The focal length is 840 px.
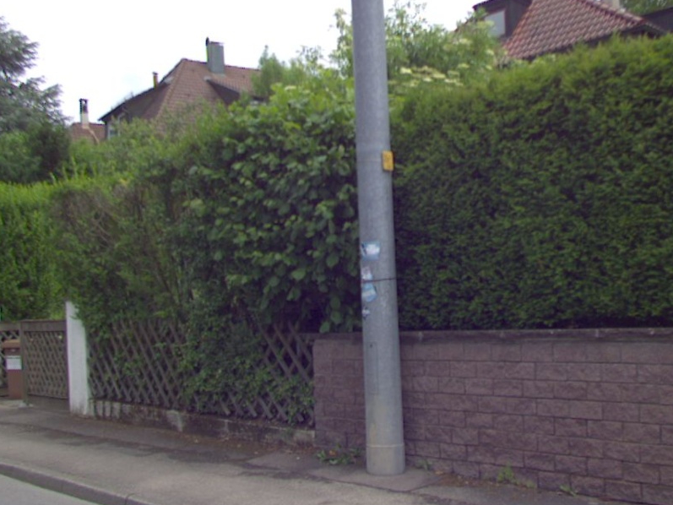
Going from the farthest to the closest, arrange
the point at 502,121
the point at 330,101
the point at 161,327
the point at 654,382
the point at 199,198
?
the point at 161,327 → the point at 199,198 → the point at 330,101 → the point at 502,121 → the point at 654,382

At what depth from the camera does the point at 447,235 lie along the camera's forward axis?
22.2 feet

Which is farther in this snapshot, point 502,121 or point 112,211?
point 112,211

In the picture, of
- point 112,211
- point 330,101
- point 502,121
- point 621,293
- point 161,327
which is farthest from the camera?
point 112,211

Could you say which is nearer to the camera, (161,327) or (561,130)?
(561,130)

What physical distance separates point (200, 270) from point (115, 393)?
2.52 meters

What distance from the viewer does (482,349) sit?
20.7ft

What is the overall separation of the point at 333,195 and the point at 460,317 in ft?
5.02

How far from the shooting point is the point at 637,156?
18.3ft

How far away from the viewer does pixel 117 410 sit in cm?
993

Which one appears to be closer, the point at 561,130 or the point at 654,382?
the point at 654,382

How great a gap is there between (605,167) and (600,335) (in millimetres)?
1107

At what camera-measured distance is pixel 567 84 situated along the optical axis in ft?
19.7

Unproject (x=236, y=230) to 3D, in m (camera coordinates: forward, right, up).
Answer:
(8.01, -0.94, 0.19)

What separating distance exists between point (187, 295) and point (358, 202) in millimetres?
2589

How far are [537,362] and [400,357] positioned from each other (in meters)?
1.14

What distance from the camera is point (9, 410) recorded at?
36.1 feet

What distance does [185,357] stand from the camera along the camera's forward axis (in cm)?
898

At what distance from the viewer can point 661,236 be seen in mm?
5482

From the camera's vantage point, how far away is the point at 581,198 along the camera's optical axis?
5852 millimetres

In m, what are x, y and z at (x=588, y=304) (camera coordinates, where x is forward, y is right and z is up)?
(6.11, 1.84, -0.37)

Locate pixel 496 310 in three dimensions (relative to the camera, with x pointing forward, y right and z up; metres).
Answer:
(6.29, 1.20, -0.43)

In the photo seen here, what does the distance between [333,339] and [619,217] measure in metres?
2.76
